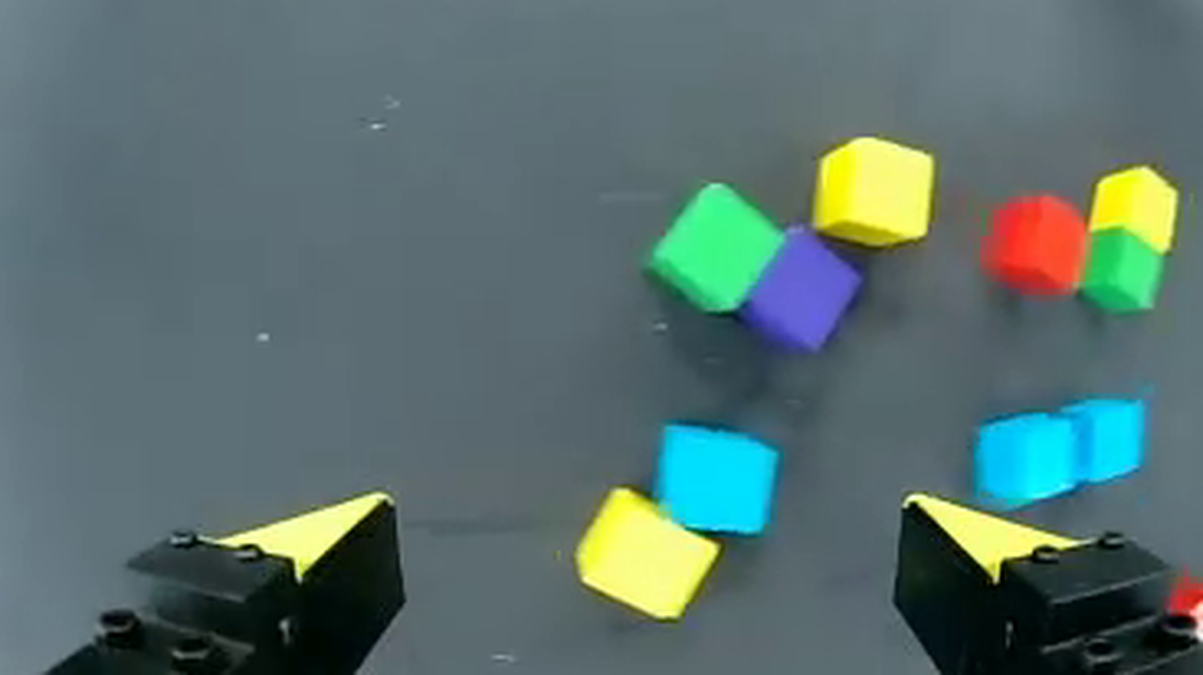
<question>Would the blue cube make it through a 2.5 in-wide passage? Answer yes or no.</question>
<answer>Yes</answer>
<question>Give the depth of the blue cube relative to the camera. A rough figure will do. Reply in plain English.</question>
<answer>8 in.</answer>
